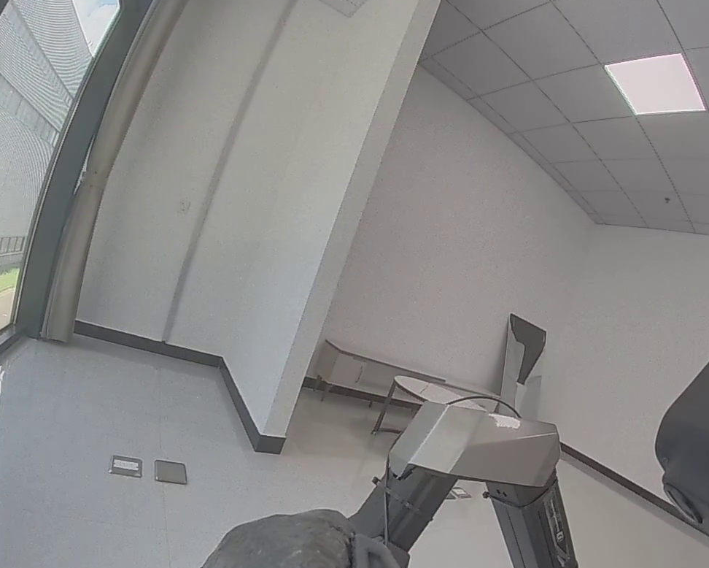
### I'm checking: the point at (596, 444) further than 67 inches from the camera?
yep

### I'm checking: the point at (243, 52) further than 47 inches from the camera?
yep

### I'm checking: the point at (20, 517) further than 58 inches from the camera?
nope

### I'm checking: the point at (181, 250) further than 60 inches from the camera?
yep

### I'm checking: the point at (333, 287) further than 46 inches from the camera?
yep

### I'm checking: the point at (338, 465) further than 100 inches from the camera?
nope

